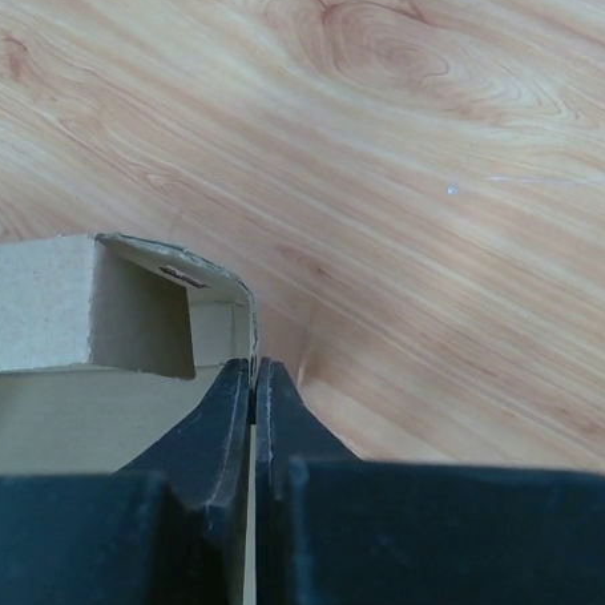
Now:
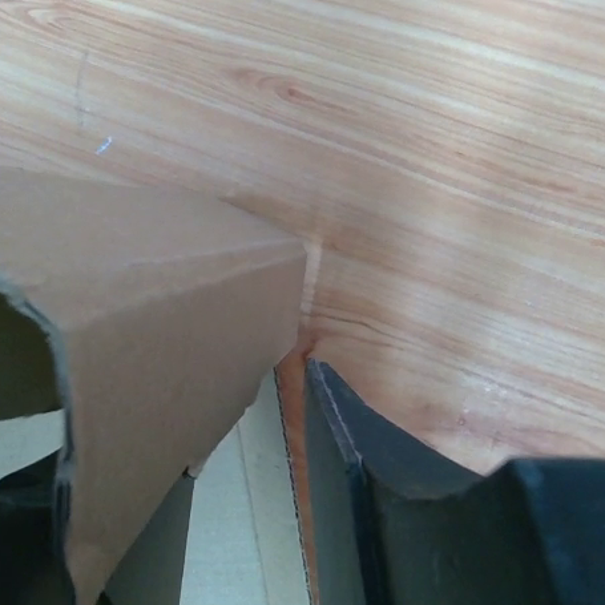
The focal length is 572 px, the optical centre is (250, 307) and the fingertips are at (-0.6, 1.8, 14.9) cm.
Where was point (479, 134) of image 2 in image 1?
[439, 326]
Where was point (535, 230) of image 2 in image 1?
[467, 397]
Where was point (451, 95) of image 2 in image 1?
[425, 296]
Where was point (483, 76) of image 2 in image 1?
[446, 288]
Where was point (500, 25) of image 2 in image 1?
[461, 259]
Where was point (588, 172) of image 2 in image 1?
[506, 365]
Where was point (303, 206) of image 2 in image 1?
[311, 347]
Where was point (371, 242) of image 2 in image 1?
[354, 381]
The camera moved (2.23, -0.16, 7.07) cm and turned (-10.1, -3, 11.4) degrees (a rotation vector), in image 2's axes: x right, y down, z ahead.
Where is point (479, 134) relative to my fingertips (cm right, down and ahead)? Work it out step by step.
In image 1: (439, 326)
Lens distortion: small
Corrected for the turn = (439, 326) rotated by (10.1, 3, -11.4) degrees = (466, 182)
Disparity in y = 182 - 134 = 48 px
Pixels from centre = 182 - 307 = -125 px
Depth = (focal length · move down - pixels from centre · move ahead) / disparity = (572 · (-0.16) - (-125) · 7.07) / 48 = (-91.52 - (-883.75)) / 48 = 792.23 / 48 = 16.5 cm
Right of the camera = (x - centre x) · depth / focal length = (479 - 250) · 16.5 / 572 = 6.6 cm
Down from the camera = (y - centre y) · depth / focal length = (134 - 307) · 16.5 / 572 = -5.0 cm
Offset = (right, down, depth) - fingertips = (6.6, -5.0, 16.5) - (-0.6, 1.8, 14.9) = (7.2, -6.8, 1.6) cm
Between the fingers? no
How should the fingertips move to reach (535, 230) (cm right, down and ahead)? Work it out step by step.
In image 1: (467, 397)
Lens distortion: small
Corrected for the turn = (467, 397) rotated by (10.1, 3, -11.4) degrees = (504, 249)
Disparity in x = 504 - 535 = -31 px
Pixels from centre = 504 - 250 = 254 px
Depth = (focal length · move right - pixels from centre · move ahead) / disparity = (572 · 2.23 - 254 · 7.07) / (-31) = (1275.56 - 1795.78) / (-31) = -520.22 / (-31) = 16.8 cm
Right of the camera = (x - centre x) · depth / focal length = (535 - 250) · 16.8 / 572 = 8.4 cm
Down from the camera = (y - centre y) · depth / focal length = (230 - 307) · 16.8 / 572 = -2.3 cm
Offset = (right, down, depth) - fingertips = (8.4, -2.3, 16.8) - (-0.6, 1.8, 14.9) = (9.0, -4.1, 1.9) cm
Between the fingers? no
